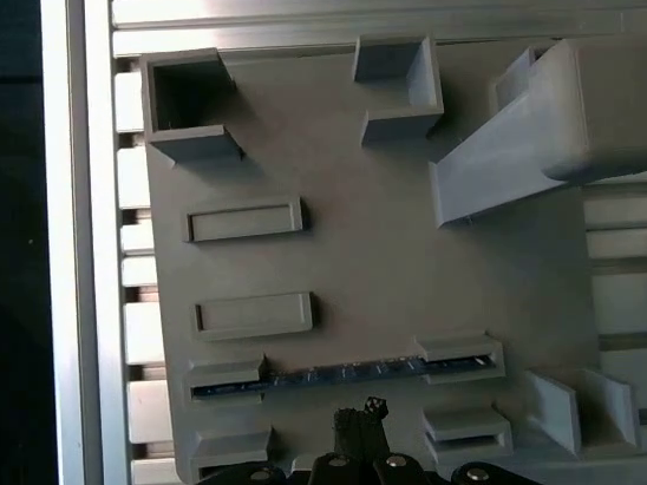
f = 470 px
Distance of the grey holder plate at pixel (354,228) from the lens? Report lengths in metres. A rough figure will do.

Depth: 0.23 m.

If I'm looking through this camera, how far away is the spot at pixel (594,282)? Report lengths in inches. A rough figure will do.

The spot at pixel (594,282) sits about 9 in away.

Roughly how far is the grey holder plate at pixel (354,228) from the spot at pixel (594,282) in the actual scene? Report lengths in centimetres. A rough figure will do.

Looks like 13 cm.

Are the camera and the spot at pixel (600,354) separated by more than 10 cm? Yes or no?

Yes.

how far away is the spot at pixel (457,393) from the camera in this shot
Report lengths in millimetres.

232 mm, roughly.

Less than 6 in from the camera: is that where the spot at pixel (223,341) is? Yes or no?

No.

